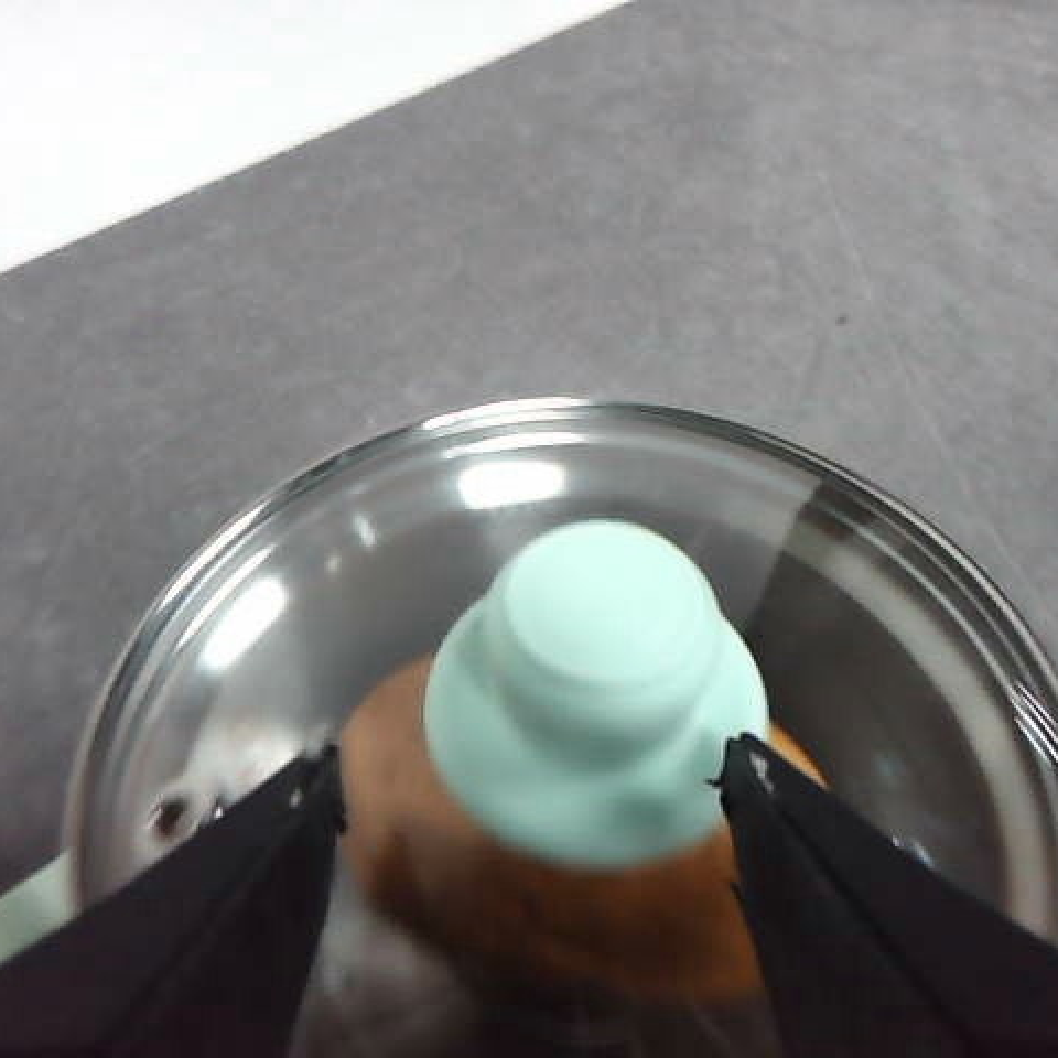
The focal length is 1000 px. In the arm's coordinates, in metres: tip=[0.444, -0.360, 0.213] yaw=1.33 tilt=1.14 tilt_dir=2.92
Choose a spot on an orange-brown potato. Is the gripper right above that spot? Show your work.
Orange-brown potato: pixel (552, 913)
Going straight down, the gripper lands at: (547, 827)
Error right in the image ≈ 0.000 m
Error up in the image ≈ -0.003 m
Image right, in the arm's axes = (cos(yaw), sin(yaw)) = (cos(1.33), sin(1.33)) = (0.238, 0.971)
Image up, in the arm's axes = (-sin(yaw), cos(yaw)) = (-0.971, 0.238)
Move = error right · image right + error up · image up = 0.000 · (0.238, 0.971) + (-0.003) · (-0.971, 0.238) = (0.003, -0.001) m
Goal = tip + move = (0.444, -0.360) + (0.003, -0.001) = (0.447, -0.361) m
Distance to move = √(0.003² + (-0.001)²) = 0.003 m
Lined up (within 0.02 m)? 0.003 < 0.02, so yes
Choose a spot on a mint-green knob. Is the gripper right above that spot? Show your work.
Mint-green knob: pixel (585, 686)
Going straight down, the gripper lands at: (547, 827)
Error right in the image ≈ 0.006 m
Error up in the image ≈ 0.007 m
Image right, in the arm's axes = (cos(yaw), sin(yaw)) = (cos(1.33), sin(1.33)) = (0.238, 0.971)
Image up, in the arm's axes = (-sin(yaw), cos(yaw)) = (-0.971, 0.238)
Move = error right · image right + error up · image up = 0.006 · (0.238, 0.971) + 0.007 · (-0.971, 0.238) = (-0.005, 0.007) m
Goal = tip + move = (0.444, -0.360) + (-0.005, 0.007) = (0.439, -0.353) m
Distance to move = √((-0.005)² + 0.007²) = 0.009 m
Lined up (within 0.02 m)? 0.009 < 0.02, so yes
